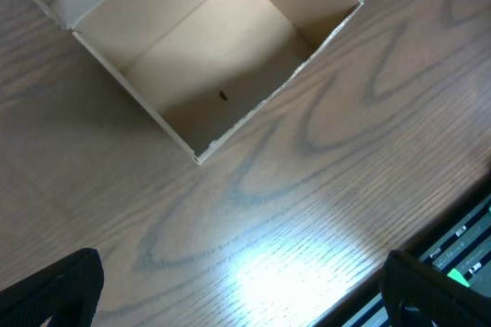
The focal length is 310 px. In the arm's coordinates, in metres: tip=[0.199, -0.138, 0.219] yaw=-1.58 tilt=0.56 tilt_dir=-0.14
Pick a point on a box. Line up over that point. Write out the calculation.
Box: at (202, 50)
Going straight down, the gripper lands at: (218, 212)
Error right in the picture ≈ -0.022 m
Error up in the picture ≈ 0.176 m
Picture right, in the arm's axes = (cos(yaw), sin(yaw)) = (cos(-1.58), sin(-1.58)) = (-0.009, -1.000)
Picture up, in the arm's axes = (-sin(yaw), cos(yaw)) = (1.000, -0.009)
Move = error right × picture right + error up × picture up = -0.022 × (-0.009, -1.000) + 0.176 × (1.000, -0.009) = (0.176, 0.020) m
Target = tip + move = (0.199, -0.138) + (0.176, 0.020) = (0.375, -0.118) m
Length of the move = √(0.176² + 0.020²) = 0.177 m
Lined up already (within 0.02 m)? 0.177 ≥ 0.02, so no
